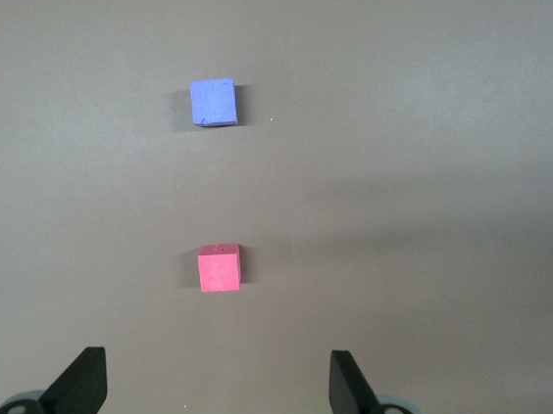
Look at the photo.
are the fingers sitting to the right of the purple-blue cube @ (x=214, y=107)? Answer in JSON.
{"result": true}

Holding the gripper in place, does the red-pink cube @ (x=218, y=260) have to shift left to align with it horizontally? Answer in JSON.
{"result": false}

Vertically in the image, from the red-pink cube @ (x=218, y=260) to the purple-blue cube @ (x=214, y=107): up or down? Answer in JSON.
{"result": "up"}

